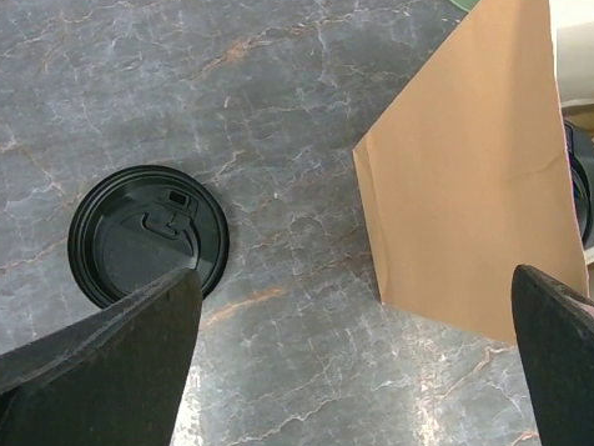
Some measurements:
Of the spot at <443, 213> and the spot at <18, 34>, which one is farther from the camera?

I'd go with the spot at <18, 34>.

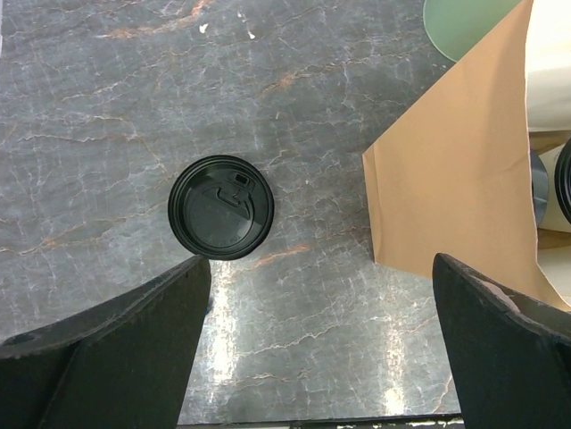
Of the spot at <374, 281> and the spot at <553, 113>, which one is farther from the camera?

I'd go with the spot at <374, 281>.

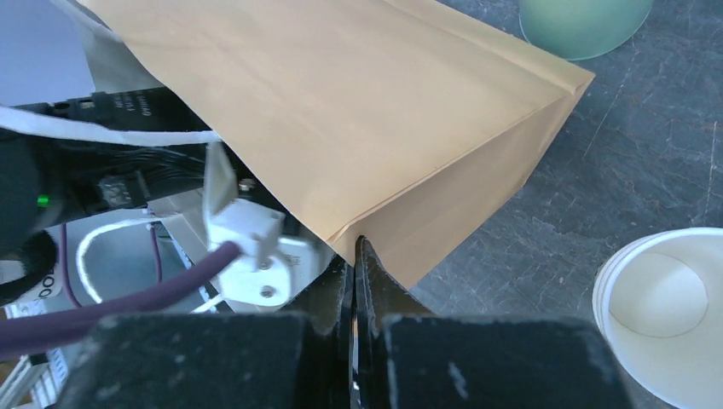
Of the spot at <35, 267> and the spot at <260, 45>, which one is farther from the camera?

I'd go with the spot at <260, 45>.

